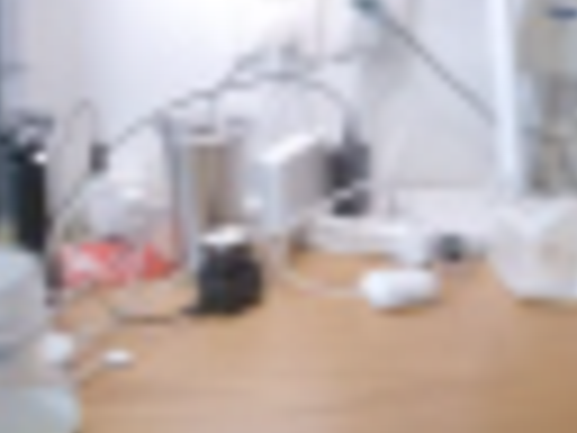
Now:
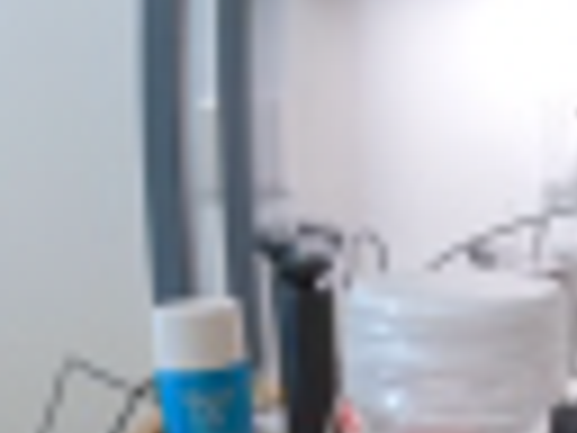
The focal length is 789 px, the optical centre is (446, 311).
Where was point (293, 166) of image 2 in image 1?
[30, 45]
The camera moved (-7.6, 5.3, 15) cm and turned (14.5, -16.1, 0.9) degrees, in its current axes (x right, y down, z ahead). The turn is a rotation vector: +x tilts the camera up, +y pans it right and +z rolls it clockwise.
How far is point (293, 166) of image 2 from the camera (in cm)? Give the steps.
Match in image 1: (30, 45)
Lens distortion: too large to triangulate
Depth ≈ 64.7 cm
